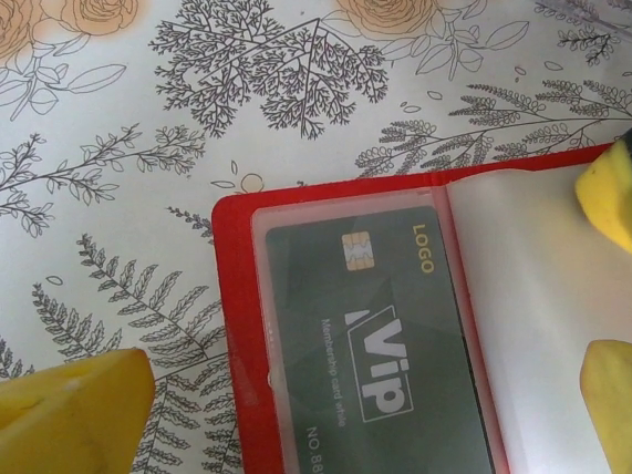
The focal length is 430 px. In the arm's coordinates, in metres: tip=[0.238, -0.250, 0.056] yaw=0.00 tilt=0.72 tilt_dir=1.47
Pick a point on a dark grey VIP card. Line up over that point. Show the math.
Dark grey VIP card: at (382, 395)
Going straight down, the gripper lands at: (355, 357)
Offset right in the image: about 0.007 m
Offset up in the image: about -0.011 m
Image right, in the arm's axes = (cos(yaw), sin(yaw)) = (cos(0.00), sin(0.00)) = (1.000, 0.000)
Image up, in the arm's axes = (-sin(yaw), cos(yaw)) = (0.000, 1.000)
Move = offset right * image right + offset up * image up = 0.007 * (1.000, 0.000) + (-0.011) * (0.000, 1.000) = (0.007, -0.011) m
New position = tip + move = (0.238, -0.250) + (0.007, -0.011) = (0.245, -0.261) m
Distance to move = sqrt(0.007^2 + (-0.011)^2) = 0.013 m
Lined up before moving (within 0.02 m)? 0.013 < 0.02, so yes
